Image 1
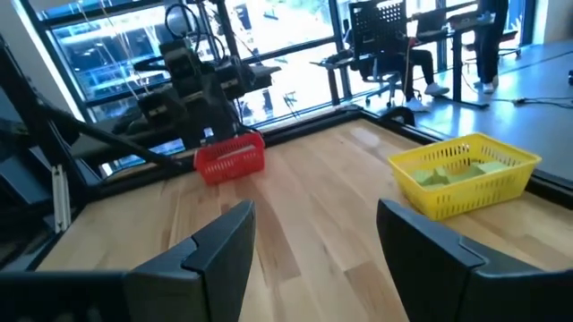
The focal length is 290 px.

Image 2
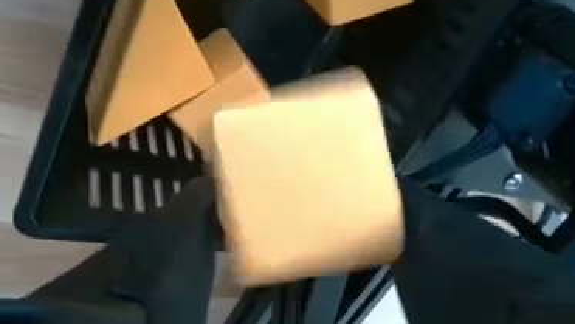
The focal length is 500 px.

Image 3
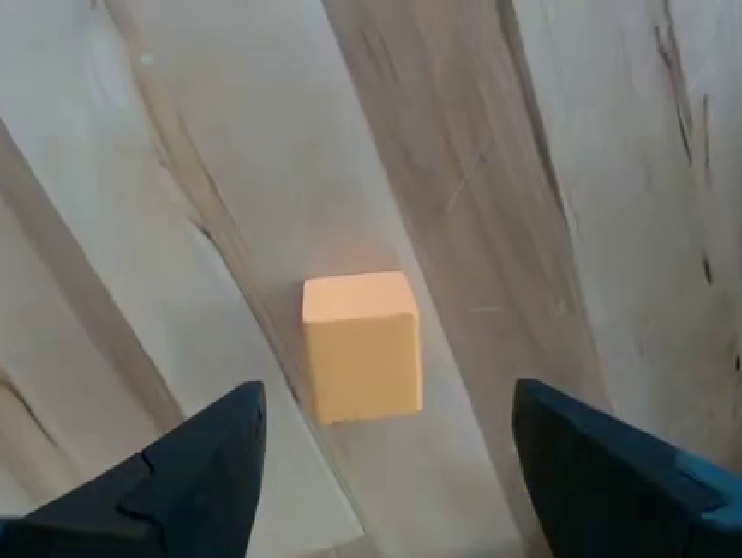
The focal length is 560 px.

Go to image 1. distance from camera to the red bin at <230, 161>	61.5 cm
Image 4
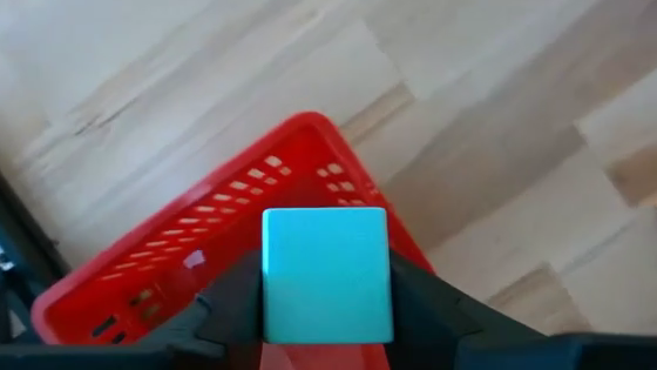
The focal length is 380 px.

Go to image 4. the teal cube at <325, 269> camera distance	8.6 cm
